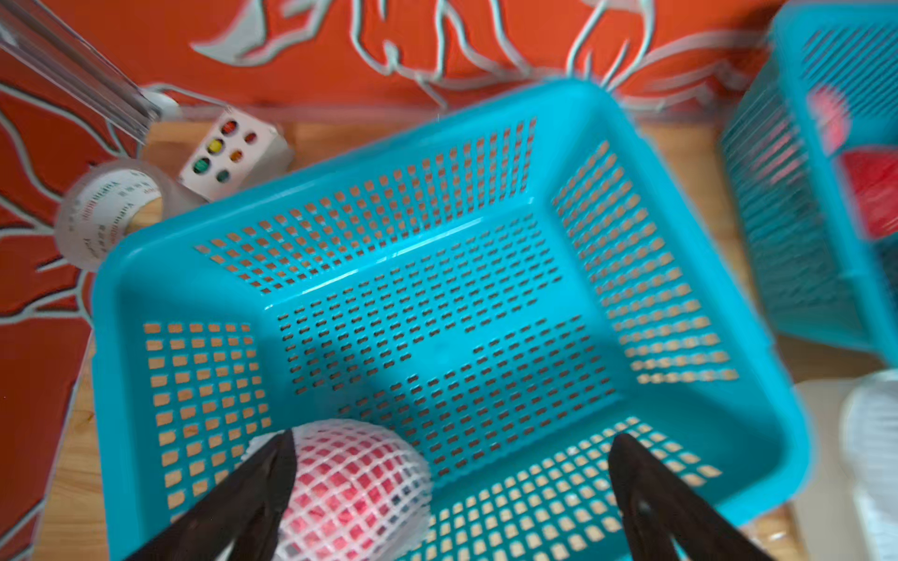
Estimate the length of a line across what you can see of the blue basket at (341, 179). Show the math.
Physical span ~ 35.7 cm
Edges: (100, 454), (730, 280)
Span in the image = sqrt((730 - 100)**2 + (454 - 280)**2) = 654 px
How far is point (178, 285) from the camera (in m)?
0.213
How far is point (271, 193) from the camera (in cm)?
20.0
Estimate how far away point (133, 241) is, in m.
0.192
